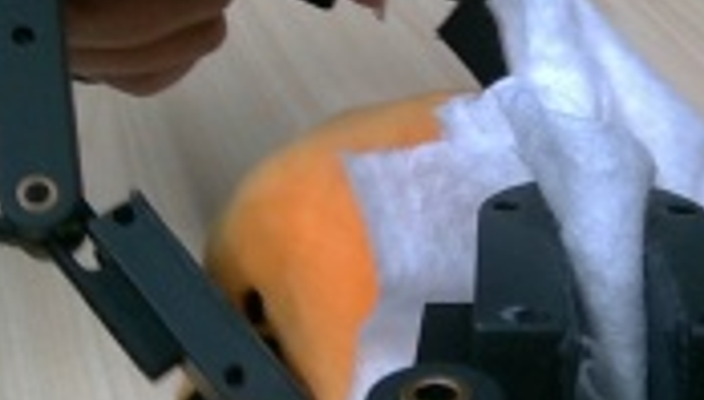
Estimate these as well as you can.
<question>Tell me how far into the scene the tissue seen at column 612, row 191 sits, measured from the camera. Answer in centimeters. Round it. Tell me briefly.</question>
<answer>Estimated at 9 centimetres.</answer>
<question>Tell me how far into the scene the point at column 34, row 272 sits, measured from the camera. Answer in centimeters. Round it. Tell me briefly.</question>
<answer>Estimated at 28 centimetres.</answer>
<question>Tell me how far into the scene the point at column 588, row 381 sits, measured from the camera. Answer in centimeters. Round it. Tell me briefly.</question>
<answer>Estimated at 8 centimetres.</answer>
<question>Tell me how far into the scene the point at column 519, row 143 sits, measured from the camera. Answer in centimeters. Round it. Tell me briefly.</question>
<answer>Estimated at 11 centimetres.</answer>
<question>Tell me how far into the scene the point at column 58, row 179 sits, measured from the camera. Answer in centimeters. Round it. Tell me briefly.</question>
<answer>Estimated at 13 centimetres.</answer>
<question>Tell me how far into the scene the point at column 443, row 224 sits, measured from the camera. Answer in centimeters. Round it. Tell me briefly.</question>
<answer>Estimated at 11 centimetres.</answer>
